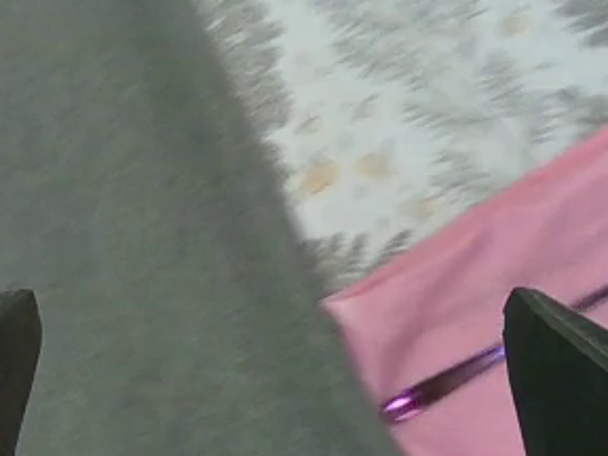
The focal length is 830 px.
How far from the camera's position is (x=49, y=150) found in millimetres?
422

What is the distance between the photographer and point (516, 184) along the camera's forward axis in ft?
1.263

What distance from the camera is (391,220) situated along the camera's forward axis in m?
0.392

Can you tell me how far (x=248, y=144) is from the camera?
0.409m

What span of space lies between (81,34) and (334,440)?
0.801 feet

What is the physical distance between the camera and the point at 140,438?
38.8 cm

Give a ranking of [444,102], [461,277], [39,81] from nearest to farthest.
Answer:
[461,277], [444,102], [39,81]

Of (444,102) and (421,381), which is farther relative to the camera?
(444,102)

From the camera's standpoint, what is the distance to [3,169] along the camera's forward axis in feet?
1.390

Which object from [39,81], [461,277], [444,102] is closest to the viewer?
[461,277]

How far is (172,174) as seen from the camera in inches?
16.19

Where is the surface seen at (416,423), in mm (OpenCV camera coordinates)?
(49, 86, 369)

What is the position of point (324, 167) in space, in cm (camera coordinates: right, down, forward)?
(0.9, -2.9, 40.1)

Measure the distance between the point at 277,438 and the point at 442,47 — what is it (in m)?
0.202

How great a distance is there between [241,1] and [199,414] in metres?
0.208

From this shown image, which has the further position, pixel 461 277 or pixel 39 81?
pixel 39 81

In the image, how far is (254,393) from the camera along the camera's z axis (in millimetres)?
385

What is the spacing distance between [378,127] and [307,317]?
0.320ft

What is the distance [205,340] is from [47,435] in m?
0.089

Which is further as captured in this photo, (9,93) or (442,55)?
(9,93)

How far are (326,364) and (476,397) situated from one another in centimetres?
6.8

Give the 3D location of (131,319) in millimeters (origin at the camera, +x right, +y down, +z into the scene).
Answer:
(-83, 44, 400)

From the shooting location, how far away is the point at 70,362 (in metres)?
0.400
